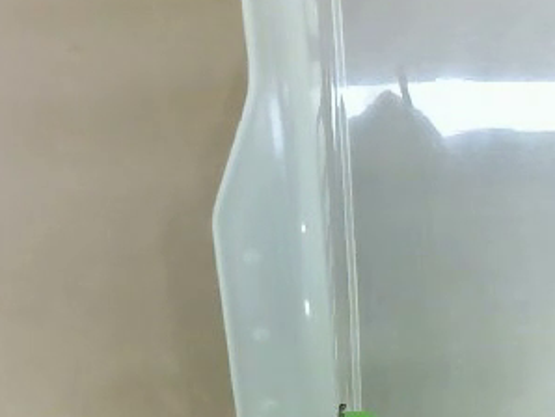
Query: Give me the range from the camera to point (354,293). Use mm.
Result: 162 mm
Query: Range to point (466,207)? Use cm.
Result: 15.9 cm
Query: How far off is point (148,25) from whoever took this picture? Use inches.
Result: 6.1 in
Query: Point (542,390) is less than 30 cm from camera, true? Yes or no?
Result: yes
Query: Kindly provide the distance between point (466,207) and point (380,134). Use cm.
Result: 2.8 cm
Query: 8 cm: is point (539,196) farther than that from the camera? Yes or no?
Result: yes
